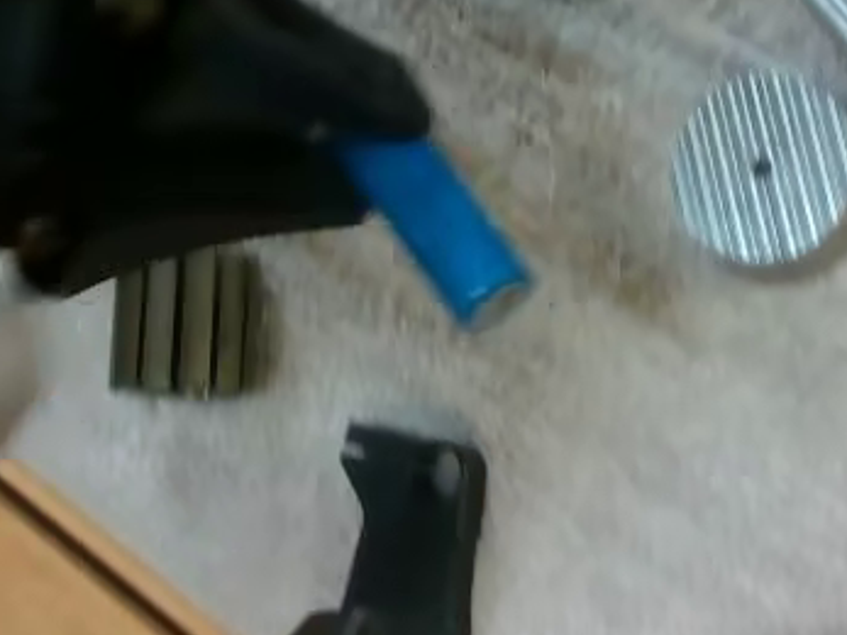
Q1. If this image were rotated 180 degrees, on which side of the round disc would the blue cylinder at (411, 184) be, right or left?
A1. Right.

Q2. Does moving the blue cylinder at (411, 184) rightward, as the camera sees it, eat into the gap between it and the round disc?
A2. Yes.

